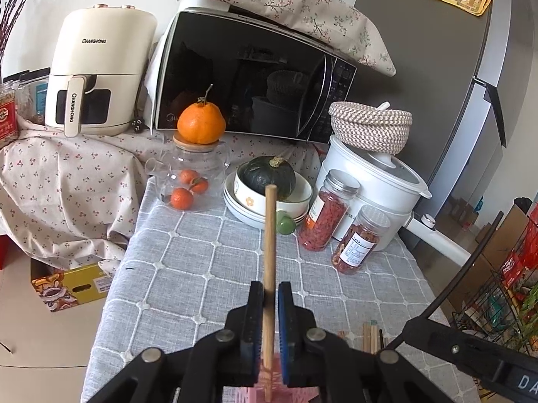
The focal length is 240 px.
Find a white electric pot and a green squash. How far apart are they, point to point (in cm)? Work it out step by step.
White electric pot: at (392, 188), depth: about 37.2 cm
Green squash: at (265, 170), depth: about 41.8 cm
Difference in the image plane: about 22.4 cm
Depth difference = 41.8 - 37.2 = 4.6 cm
Straight-line distance = sqrt(difference in the image plane^2 + depth difference^2) = sqrt(22.4^2 + 4.6^2) = 22.9 cm
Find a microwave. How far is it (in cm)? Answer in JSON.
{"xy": [276, 81], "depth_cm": 44.6}
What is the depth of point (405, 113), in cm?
35.1
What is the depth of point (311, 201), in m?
0.473
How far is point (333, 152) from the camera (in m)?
0.436
